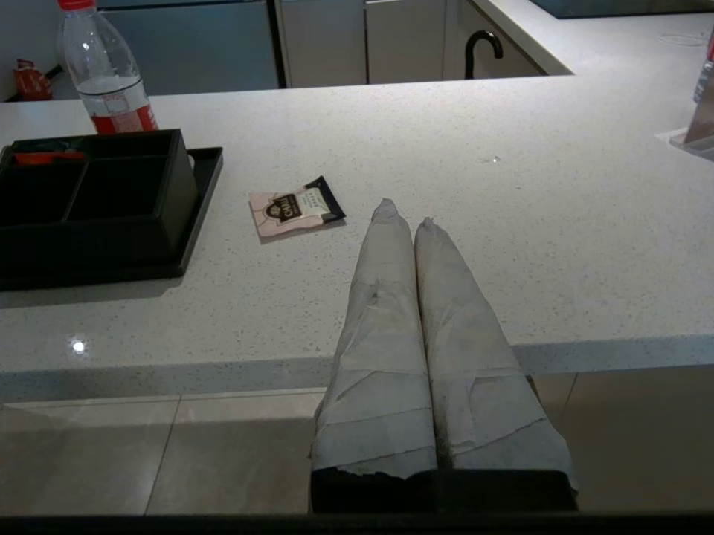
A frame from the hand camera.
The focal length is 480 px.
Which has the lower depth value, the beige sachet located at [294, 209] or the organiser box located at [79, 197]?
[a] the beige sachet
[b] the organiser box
b
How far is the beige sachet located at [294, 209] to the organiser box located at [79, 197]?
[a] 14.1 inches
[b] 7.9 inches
b
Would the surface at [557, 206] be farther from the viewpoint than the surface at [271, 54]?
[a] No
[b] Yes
a
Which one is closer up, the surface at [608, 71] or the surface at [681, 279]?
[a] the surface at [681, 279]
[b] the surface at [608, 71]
a
